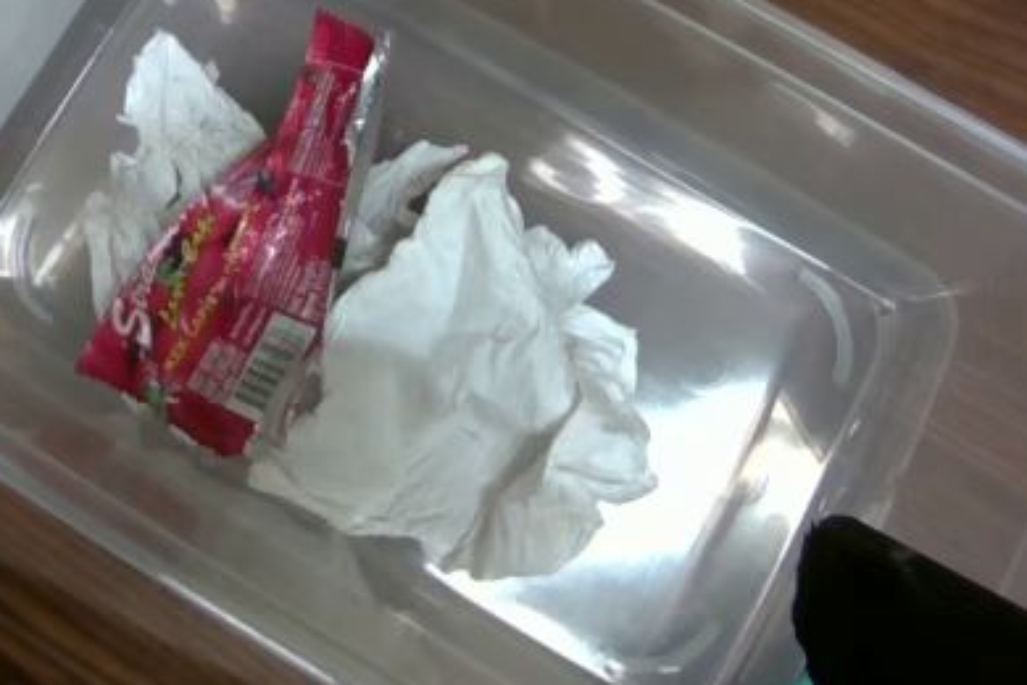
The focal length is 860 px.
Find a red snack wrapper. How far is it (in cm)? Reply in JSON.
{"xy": [211, 328], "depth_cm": 26.5}
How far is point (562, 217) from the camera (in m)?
0.300
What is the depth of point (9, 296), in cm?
29.4
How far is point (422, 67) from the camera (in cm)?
30.7
